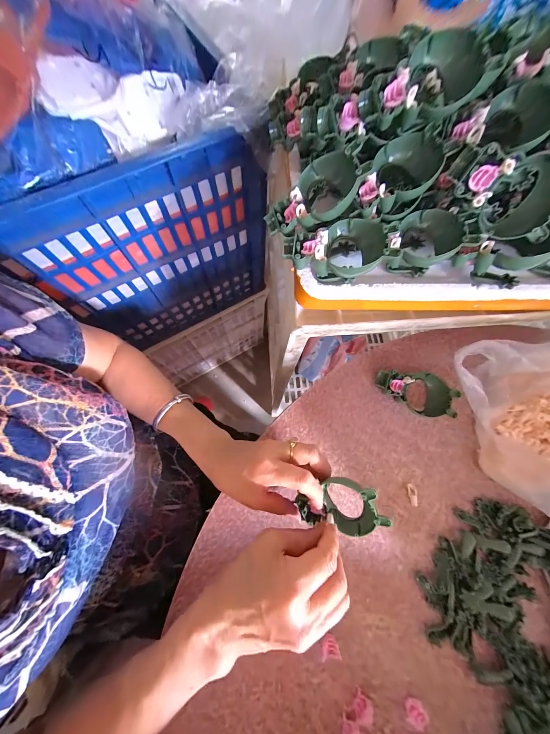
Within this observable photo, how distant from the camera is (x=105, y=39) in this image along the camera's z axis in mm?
303

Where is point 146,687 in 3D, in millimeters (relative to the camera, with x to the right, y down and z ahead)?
(-102, 254, 190)

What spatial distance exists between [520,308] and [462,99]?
7.95 inches

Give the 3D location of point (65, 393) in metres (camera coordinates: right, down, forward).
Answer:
(-0.174, 0.022, 0.199)

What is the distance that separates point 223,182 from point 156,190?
10.6 centimetres

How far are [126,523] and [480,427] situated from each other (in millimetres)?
446

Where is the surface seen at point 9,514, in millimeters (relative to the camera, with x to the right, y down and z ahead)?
(-176, 98, 160)

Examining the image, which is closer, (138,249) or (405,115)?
(405,115)

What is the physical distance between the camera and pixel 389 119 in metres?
0.207

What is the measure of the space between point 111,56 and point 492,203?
480 millimetres

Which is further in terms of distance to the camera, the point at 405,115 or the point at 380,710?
the point at 380,710

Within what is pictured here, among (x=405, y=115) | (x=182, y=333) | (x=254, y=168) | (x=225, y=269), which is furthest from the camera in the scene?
(x=182, y=333)

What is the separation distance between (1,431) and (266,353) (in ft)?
3.253

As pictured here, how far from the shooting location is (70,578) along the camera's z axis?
0.665 feet

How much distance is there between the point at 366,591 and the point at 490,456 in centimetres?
22.0

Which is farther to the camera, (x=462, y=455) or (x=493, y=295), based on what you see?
(x=462, y=455)

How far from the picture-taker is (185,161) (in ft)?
1.085

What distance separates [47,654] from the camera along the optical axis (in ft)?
0.645

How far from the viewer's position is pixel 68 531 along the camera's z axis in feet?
0.660

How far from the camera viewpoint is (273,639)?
0.170 metres

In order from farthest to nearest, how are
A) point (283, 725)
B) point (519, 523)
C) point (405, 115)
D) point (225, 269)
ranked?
point (225, 269) > point (519, 523) > point (283, 725) > point (405, 115)

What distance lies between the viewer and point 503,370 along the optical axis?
30.1 centimetres

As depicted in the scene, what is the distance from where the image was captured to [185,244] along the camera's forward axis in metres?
0.462
